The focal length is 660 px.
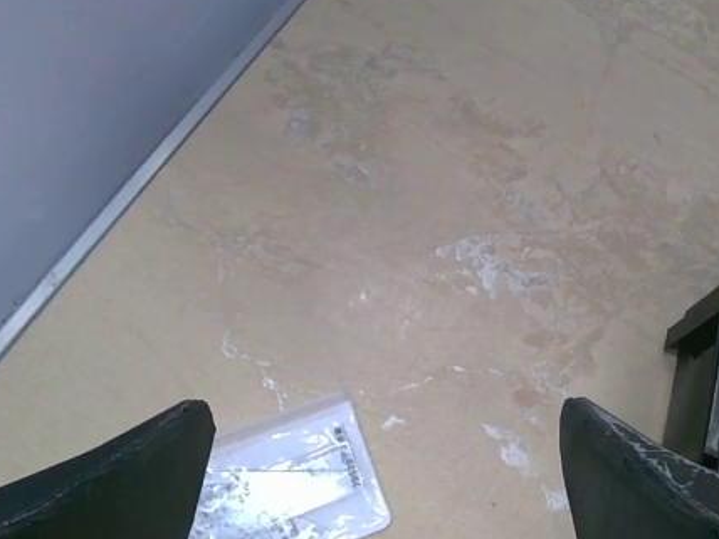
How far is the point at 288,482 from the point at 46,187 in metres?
0.233

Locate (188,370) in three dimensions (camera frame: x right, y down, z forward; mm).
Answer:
(-100, 60, 394)

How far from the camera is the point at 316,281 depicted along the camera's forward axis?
416 mm

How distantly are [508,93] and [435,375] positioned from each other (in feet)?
0.723

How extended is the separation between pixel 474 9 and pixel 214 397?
349 mm

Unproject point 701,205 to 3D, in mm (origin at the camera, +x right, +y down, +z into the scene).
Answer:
(239, -45, 438)

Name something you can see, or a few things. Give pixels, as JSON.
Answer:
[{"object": "clear printed packet", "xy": [269, 501]}]

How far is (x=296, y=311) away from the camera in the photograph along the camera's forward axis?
0.408 metres

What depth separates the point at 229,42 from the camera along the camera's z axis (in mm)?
511

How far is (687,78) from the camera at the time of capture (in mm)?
483

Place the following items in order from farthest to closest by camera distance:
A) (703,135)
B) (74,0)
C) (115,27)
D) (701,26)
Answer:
(701,26) → (703,135) → (115,27) → (74,0)

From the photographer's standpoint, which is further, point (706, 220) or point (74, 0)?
point (706, 220)

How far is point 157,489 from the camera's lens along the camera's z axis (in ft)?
0.380

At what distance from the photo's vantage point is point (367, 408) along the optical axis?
0.383 metres

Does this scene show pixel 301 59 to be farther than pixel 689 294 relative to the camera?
Yes

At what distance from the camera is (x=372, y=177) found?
448 millimetres

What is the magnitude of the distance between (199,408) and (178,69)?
38.5cm

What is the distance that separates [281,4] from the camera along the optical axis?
53.7 cm
